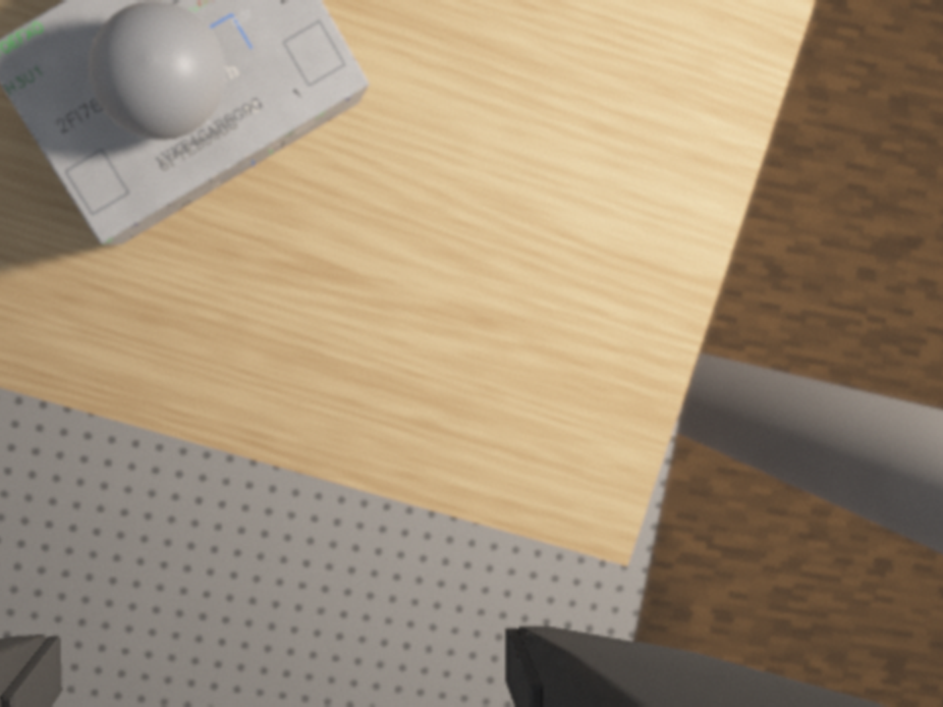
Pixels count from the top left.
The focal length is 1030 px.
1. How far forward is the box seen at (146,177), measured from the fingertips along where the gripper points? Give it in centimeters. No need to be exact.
~33 cm
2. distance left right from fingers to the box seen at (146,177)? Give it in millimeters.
Left 83 mm
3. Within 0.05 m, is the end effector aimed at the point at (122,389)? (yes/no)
No
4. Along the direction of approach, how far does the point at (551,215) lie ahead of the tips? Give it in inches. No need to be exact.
~16 in
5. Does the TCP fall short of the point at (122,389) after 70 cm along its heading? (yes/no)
No
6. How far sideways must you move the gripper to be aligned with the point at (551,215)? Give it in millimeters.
Right 116 mm
